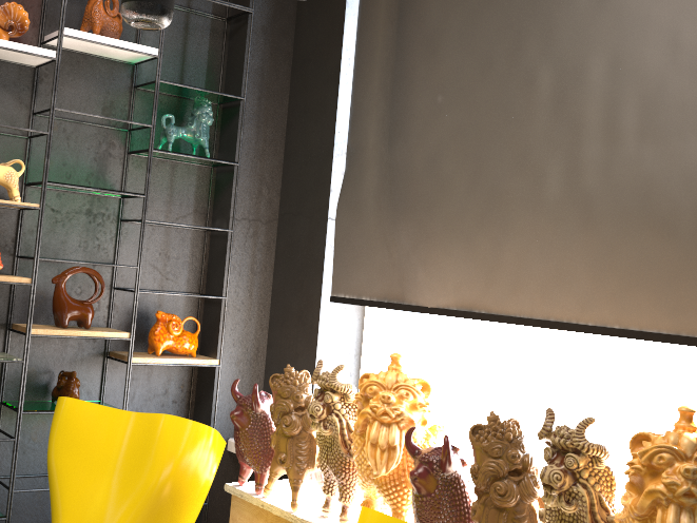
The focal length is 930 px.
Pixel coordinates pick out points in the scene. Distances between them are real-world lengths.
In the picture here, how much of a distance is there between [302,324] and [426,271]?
0.94m

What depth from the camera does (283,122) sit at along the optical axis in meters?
4.91

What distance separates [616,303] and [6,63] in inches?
112

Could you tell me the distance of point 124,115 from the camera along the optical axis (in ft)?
14.9

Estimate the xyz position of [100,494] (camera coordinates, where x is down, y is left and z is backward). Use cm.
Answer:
(82, 87, -328)

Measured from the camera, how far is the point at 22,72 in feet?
13.8

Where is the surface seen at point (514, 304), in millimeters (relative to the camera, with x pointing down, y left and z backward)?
(159, -626, -3621)

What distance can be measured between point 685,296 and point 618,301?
25cm

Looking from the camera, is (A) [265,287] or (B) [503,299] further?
(A) [265,287]

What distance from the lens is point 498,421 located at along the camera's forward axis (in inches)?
111

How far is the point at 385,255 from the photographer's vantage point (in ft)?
13.9

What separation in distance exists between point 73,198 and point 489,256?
2.01m

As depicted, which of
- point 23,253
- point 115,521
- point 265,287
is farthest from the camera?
point 265,287

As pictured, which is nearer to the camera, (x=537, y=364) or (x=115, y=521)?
(x=115, y=521)

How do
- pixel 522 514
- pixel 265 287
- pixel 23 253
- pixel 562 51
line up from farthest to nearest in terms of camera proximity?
1. pixel 265 287
2. pixel 23 253
3. pixel 562 51
4. pixel 522 514

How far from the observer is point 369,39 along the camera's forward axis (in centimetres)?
443

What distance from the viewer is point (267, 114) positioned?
485 centimetres

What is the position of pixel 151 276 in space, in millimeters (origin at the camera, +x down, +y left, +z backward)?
(78, 996, -4671)

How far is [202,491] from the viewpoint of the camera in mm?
3347

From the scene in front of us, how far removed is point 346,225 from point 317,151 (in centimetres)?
47

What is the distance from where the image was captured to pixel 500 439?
277cm

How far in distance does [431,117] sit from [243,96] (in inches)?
46.6

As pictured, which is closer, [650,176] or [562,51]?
[650,176]
